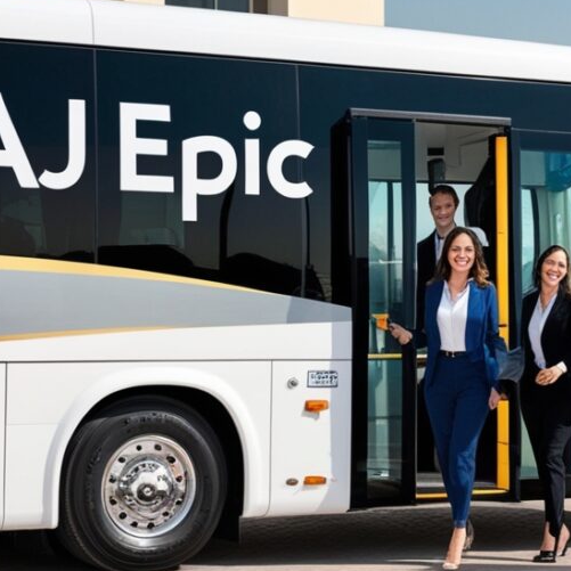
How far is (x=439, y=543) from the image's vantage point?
38.5 feet

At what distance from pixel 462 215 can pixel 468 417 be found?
187 centimetres

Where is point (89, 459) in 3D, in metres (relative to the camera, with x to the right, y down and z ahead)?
(-1.07, 0.95, 9.67)

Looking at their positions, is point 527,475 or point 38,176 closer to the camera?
point 38,176

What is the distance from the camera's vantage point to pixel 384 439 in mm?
10551

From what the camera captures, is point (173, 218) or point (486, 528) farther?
point (486, 528)

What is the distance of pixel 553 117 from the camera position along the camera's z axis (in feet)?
36.8

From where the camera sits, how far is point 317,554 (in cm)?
1114

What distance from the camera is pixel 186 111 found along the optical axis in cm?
996

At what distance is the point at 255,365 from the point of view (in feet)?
32.9

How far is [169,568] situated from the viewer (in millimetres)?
10106

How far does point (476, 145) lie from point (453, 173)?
34cm

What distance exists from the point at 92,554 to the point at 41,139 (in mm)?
2295

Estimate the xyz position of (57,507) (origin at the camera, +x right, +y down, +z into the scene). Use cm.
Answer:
(-123, 120, 961)

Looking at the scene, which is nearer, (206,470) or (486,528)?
(206,470)

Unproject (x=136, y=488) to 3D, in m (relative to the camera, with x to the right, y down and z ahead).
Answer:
(-0.83, 1.13, 9.88)

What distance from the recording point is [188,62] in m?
10.0

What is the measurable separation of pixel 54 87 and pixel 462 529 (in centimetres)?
344

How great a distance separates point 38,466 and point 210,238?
5.18ft

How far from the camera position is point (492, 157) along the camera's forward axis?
1101 cm

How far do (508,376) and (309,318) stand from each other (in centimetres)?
122
